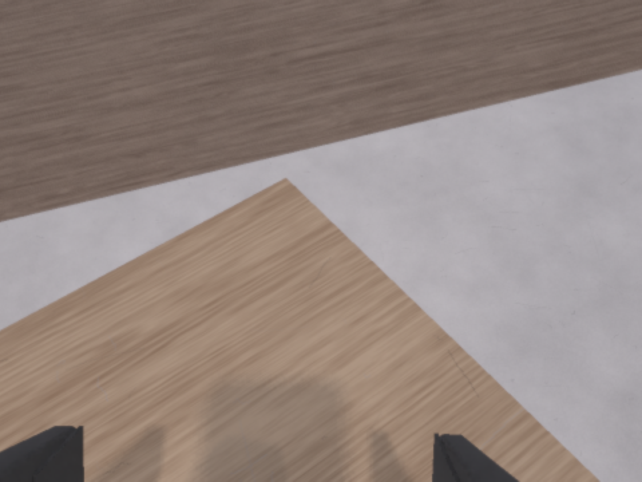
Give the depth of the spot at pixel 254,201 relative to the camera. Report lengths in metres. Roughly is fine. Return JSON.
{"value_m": 0.37}
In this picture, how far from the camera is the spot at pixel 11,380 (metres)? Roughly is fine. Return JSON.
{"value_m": 0.30}
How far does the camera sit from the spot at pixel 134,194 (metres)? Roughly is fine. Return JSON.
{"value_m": 0.38}
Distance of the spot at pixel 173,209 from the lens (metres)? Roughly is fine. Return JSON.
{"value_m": 0.37}
